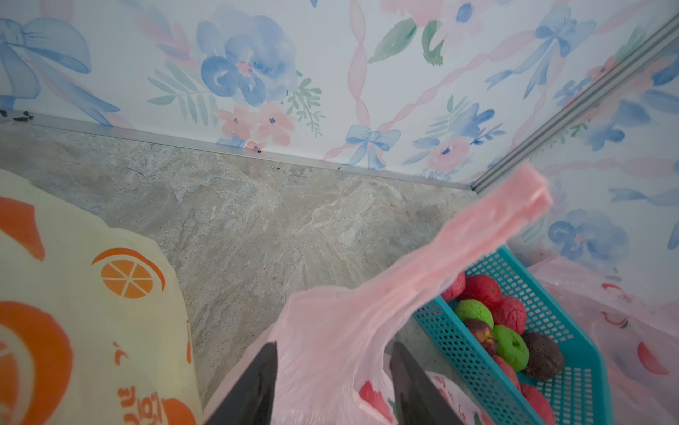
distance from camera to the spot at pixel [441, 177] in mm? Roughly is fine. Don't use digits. seven hundred sixty-eight millimetres
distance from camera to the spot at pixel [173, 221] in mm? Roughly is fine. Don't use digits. three hundred forty-four millimetres
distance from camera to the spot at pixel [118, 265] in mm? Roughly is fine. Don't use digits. one hundred eighty-four millimetres
